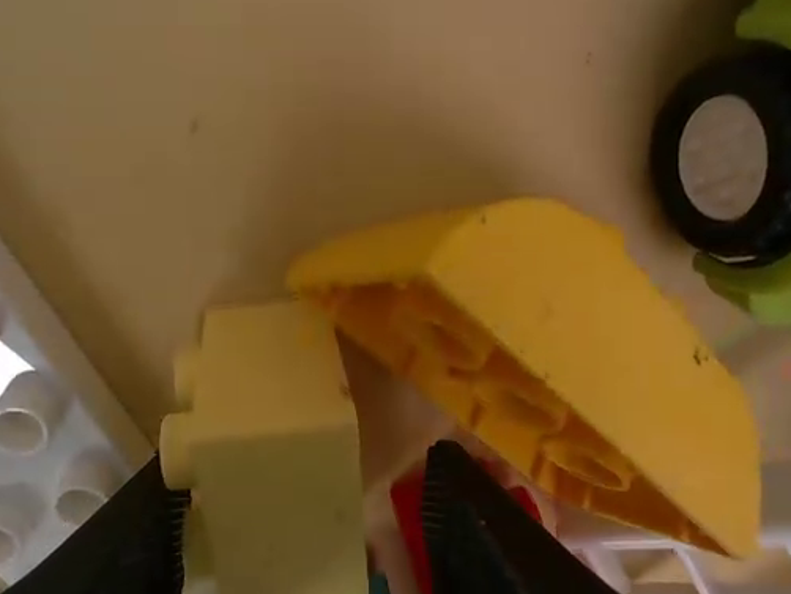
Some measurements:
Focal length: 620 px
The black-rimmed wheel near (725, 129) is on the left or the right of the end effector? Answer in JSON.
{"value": "right"}
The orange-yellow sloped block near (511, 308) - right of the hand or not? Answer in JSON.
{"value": true}
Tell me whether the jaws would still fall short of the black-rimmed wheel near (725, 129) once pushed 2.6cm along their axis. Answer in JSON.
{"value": false}
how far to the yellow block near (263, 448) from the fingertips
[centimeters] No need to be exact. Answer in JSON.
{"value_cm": 3}
